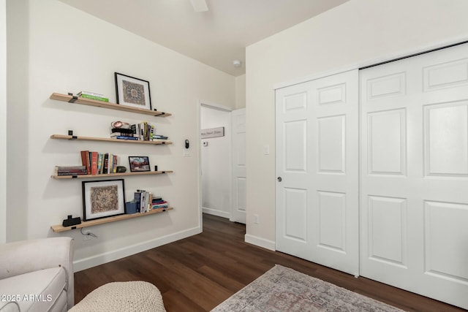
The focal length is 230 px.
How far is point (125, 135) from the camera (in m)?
2.608
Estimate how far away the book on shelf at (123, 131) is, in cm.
261.7
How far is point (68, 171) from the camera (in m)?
2.229
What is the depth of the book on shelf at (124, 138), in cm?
261.9
